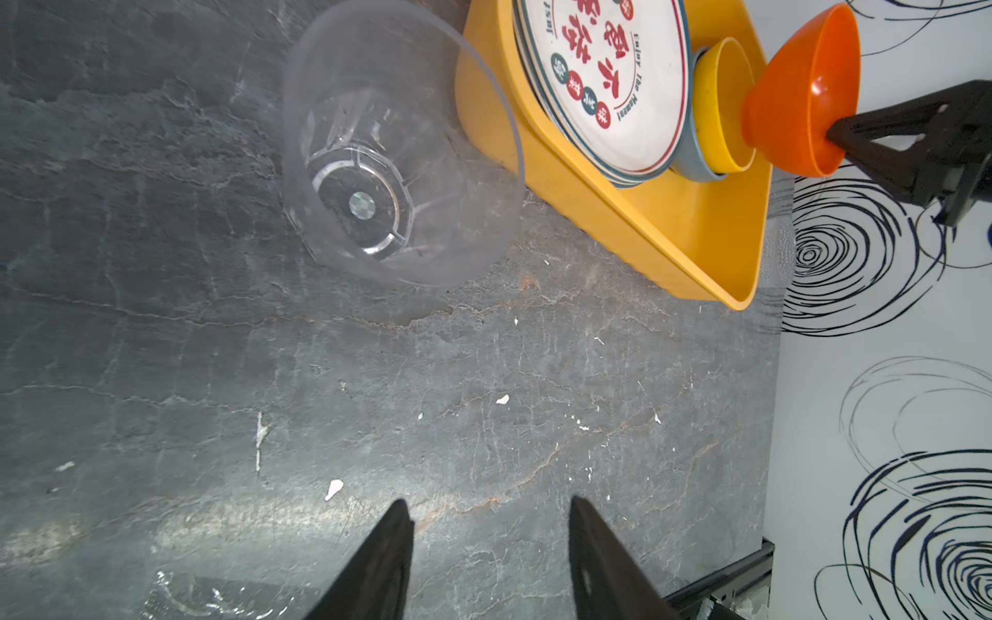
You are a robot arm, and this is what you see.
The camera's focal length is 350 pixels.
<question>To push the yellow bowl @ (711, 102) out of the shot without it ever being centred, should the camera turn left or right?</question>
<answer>left</answer>
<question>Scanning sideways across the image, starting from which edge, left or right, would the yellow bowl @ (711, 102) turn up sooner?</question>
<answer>right</answer>
